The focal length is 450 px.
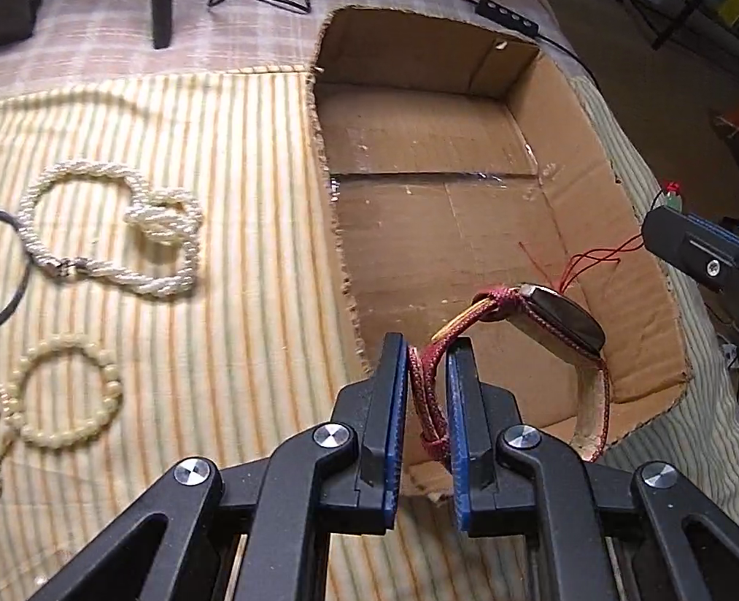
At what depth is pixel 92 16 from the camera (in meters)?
0.257

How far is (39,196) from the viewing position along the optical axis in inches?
7.98

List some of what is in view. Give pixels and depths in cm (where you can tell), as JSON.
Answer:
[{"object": "watch", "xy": [556, 318], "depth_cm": 11.5}, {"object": "bead bracelet", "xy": [68, 390]}]

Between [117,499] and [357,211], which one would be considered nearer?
[117,499]

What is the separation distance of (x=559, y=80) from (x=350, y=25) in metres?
0.148

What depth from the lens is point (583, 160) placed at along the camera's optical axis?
0.259 metres

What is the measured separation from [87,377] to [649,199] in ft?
1.374

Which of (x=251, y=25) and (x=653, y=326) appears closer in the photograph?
(x=653, y=326)

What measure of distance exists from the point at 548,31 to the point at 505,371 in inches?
15.22

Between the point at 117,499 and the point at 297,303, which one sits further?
the point at 297,303

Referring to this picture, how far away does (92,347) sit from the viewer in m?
0.188

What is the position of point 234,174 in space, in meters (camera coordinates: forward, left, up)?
(0.242, 0.078, 0.069)

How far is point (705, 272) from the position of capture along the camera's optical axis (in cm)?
11.8

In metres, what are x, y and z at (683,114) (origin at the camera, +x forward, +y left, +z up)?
(1.133, -1.034, 0.590)

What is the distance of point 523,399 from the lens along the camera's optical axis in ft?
0.760

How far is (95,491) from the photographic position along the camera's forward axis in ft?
0.547

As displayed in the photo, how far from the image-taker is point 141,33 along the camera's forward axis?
0.265 m

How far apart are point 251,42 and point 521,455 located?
0.324 meters
